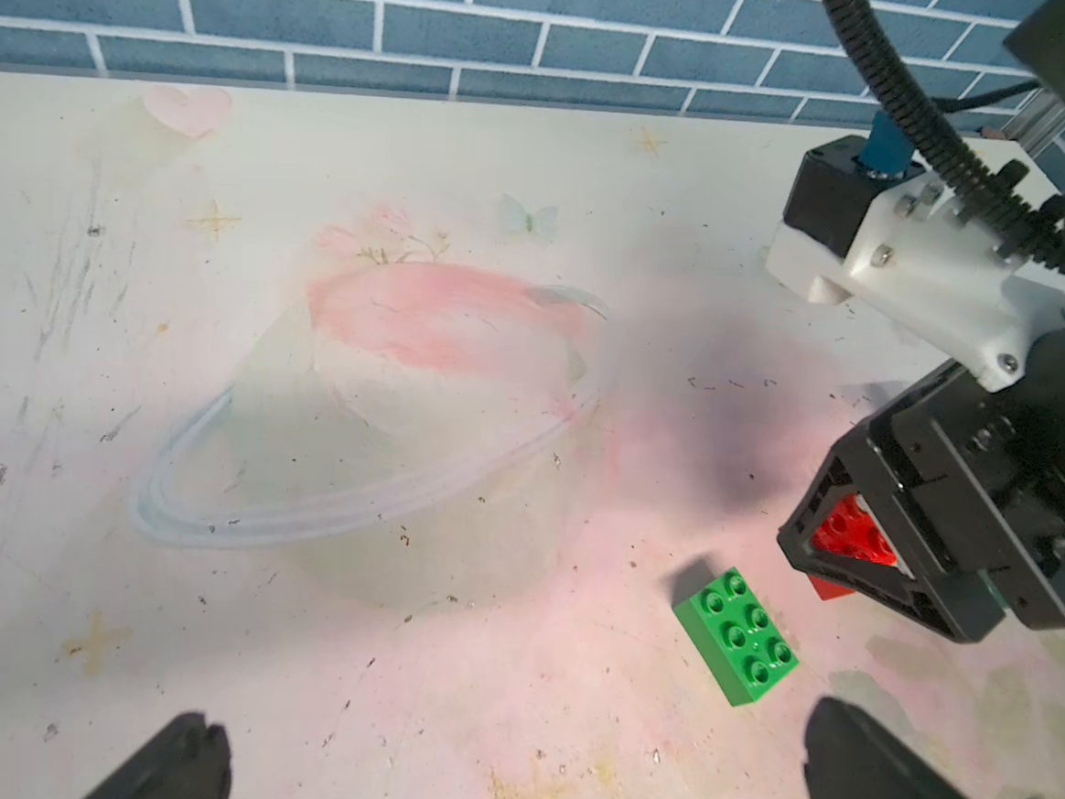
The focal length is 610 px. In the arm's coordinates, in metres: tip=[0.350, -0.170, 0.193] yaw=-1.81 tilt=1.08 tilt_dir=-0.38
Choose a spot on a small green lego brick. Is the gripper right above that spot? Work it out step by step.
Small green lego brick: pixel (726, 620)
Going straight down, the gripper lands at: (397, 777)
Gap right in the image ≈ 0.141 m
Gap up in the image ≈ 0.057 m
Image right, in the arm's axes = (cos(yaw), sin(yaw)) = (cos(-1.81), sin(-1.81)) = (-0.237, -0.972)
Image up, in the arm's axes = (-sin(yaw), cos(yaw)) = (0.972, -0.237)
Move = gap right × image right + gap up × image up = 0.141 × (-0.237, -0.972) + 0.057 × (0.972, -0.237) = (0.022, -0.151) m
New position = tip + move = (0.350, -0.170) + (0.022, -0.151) = (0.372, -0.321) m
Distance to move = √(0.022² + (-0.151)²) = 0.153 m
Lined up (within 0.02 m)? 0.153 ≥ 0.02, so no
